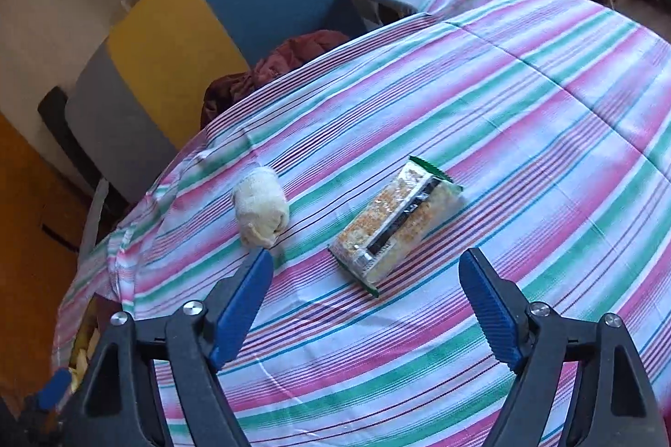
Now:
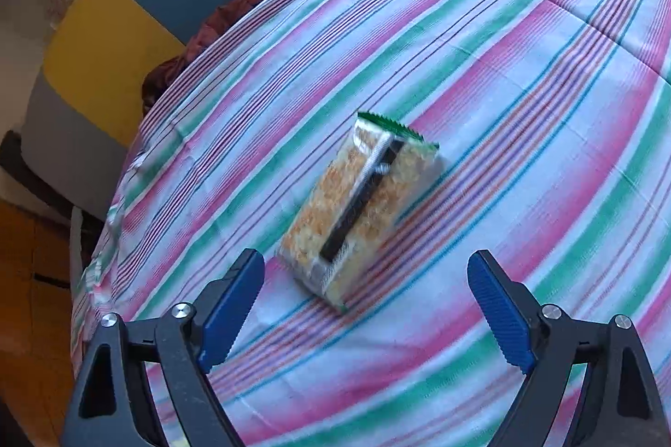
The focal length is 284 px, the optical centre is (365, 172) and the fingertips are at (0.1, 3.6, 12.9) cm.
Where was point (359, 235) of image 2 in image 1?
[399, 239]
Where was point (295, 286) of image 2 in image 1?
[338, 272]
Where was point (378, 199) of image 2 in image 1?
[416, 216]
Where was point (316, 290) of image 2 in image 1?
[358, 275]
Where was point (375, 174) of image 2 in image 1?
[417, 199]
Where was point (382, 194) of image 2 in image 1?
[420, 213]
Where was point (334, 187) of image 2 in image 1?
[386, 204]
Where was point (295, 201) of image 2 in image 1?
[349, 212]
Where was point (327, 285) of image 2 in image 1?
[367, 271]
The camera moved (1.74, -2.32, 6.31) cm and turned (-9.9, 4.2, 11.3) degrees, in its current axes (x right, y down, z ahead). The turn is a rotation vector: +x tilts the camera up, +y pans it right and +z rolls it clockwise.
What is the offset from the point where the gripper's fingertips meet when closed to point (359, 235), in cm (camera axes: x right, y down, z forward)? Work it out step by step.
Same point in image 1: (399, 239)
Lens distortion: small
With the camera's turn undone = (399, 239) rotated by (9.9, -4.2, -11.3) degrees = (385, 183)
Shift in y = 183 - 235 = -52 px
Pixels from centre = 183 - 172 = 11 px
Depth = (focal length × move down - pixels from centre × move ahead) / shift = (284 × (-2.32) - 11 × 6.31) / (-52) = (-658.88 - 69.41) / (-52) = -728.29 / (-52) = 14.0 cm
Right of the camera = (x - centre x) × depth / focal length = (359 - 365) × 14.0 / 284 = -0.3 cm
Down from the camera = (y - centre y) × depth / focal length = (235 - 172) × 14.0 / 284 = 3.1 cm
From the fingertips = (right, down, depth) - fingertips = (-0.3, 3.1, 14.0) - (0.1, 3.6, 12.9) = (-0.4, -0.5, 1.1) cm
Between the fingers? maybe
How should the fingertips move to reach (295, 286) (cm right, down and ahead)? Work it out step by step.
Same point in image 1: (338, 272)
Lens distortion: small
With the camera's turn undone = (338, 272) rotated by (9.9, -4.2, -11.3) degrees = (333, 225)
Shift in y = 225 - 286 = -61 px
Pixels from centre = 225 - 172 = 53 px
Depth = (focal length × move down - pixels from centre × move ahead) / shift = (284 × (-2.32) - 53 × 6.31) / (-61) = (-658.88 - 334.43) / (-61) = -993.31 / (-61) = 16.3 cm
Right of the camera ≈ -4.4 cm
Down from the camera ≈ 7.1 cm
From the fingertips = (right, down, depth) - fingertips = (-4.4, 7.1, 16.3) - (0.1, 3.6, 12.9) = (-4.5, 3.5, 3.4) cm
Between the fingers? no
